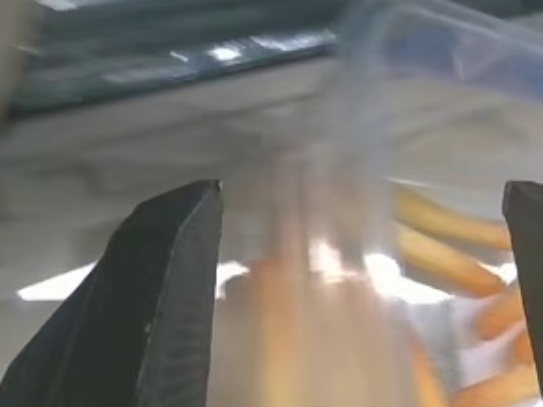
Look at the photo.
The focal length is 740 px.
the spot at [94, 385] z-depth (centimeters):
6.4
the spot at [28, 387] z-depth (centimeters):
6.7
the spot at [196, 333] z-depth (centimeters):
8.3
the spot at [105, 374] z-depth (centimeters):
6.4
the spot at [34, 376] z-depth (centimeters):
6.8
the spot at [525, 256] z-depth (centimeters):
9.6
